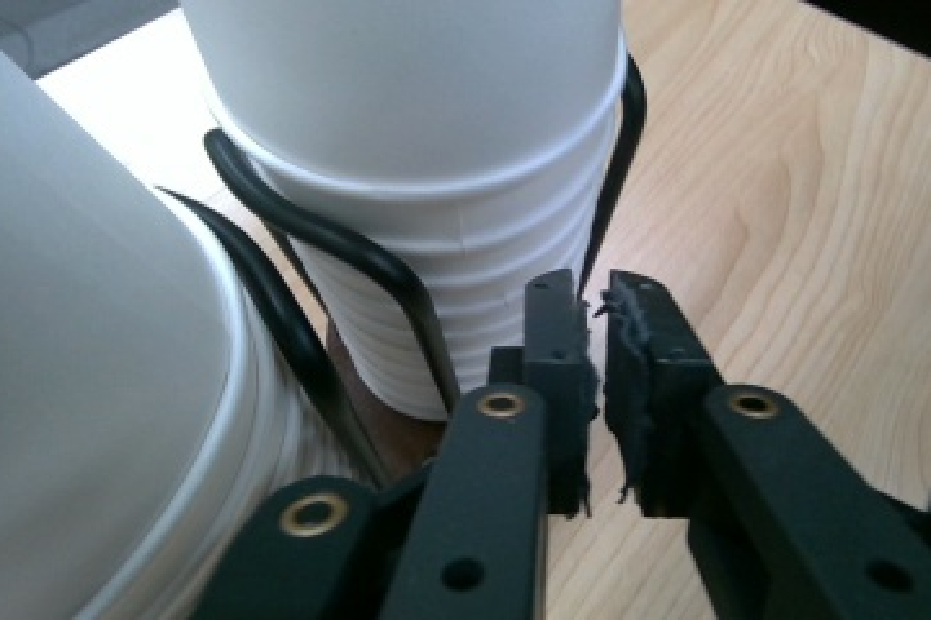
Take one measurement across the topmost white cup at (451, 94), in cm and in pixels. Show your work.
True size ≈ 7.2 cm
Opposite edges: (215, 94), (603, 94)
Size in pixels = 603 - 215 = 388 px
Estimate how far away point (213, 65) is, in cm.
9.5
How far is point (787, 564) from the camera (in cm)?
5.0
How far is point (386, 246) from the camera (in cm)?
11.4
